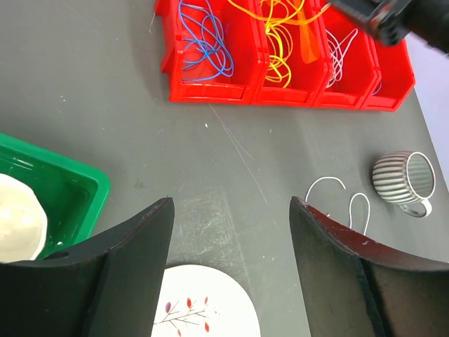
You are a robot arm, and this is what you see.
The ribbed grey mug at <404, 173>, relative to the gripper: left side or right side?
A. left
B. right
B.
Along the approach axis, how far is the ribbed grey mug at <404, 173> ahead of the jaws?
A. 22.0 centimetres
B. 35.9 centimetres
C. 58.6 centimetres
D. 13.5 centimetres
A.
